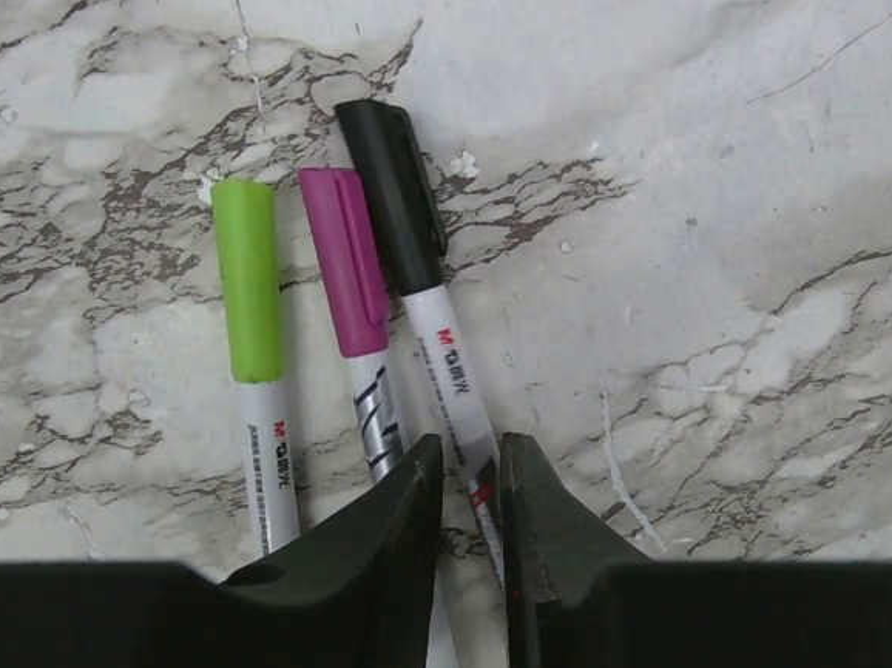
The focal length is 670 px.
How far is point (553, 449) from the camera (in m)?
0.16
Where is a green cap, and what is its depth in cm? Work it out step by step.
Location: (243, 198)
Edge pixels: (240, 180), (256, 381)
Size in pixels = sqrt((256 - 240)^2 + (381 - 180)^2) = 202 px
Real size: about 4.2 cm
Distance = focal length * real size / size in pixels = 670 * 4.2 / 202 = 13.9 cm
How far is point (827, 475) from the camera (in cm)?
16.6
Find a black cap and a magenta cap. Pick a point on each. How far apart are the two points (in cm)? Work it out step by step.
Black cap: pixel (378, 139), depth: about 13.7 cm
Magenta cap: pixel (329, 185), depth: about 13.9 cm
Gap across the image: about 1.4 cm
Depth gap = 13.9 - 13.7 = 0.2 cm
Straight-line distance = sqrt(gap across the image^2 + depth gap^2) = sqrt(1.4^2 + 0.2^2) = 1.4 cm
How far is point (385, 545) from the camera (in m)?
0.08
